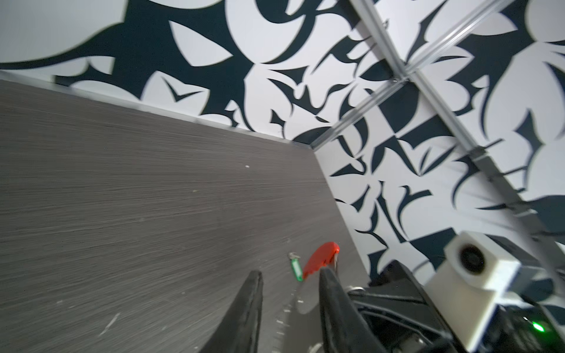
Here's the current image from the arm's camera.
left or right from the jaws to the green key tag located at (x=296, y=269)	Right
jaw tips to the green key tag located at (x=296, y=269) forward along the gripper's axis	26.2 cm
